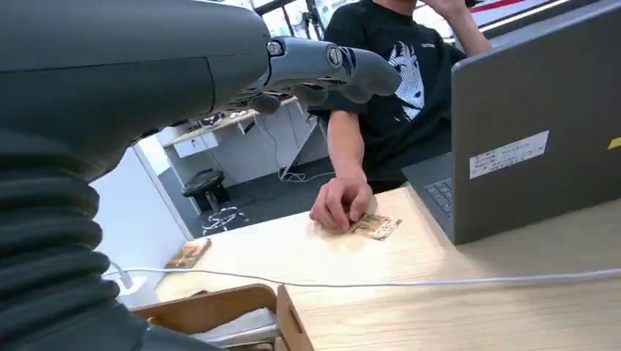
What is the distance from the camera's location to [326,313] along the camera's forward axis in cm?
33.3

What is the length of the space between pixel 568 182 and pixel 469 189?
10.4 cm

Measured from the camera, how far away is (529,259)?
30.2 centimetres

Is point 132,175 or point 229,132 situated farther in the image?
point 229,132

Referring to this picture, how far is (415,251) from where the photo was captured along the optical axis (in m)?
0.373

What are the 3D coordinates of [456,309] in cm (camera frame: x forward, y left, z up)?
(28.4, -12.8, -12.1)

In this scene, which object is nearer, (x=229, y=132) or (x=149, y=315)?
(x=149, y=315)

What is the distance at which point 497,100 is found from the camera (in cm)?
21.6

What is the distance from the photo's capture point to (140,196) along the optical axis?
1.706 feet

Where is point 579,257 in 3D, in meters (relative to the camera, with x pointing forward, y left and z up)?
(0.284, -0.242, -0.074)

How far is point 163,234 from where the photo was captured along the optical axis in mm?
544

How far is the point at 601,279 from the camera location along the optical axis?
258 millimetres

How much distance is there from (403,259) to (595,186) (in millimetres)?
204

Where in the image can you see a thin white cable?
(381,284)

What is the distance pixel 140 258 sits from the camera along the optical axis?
0.491 meters

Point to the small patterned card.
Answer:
[376, 226]

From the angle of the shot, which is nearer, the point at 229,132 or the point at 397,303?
the point at 397,303

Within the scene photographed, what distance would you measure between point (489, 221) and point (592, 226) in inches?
3.82

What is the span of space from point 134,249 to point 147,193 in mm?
99
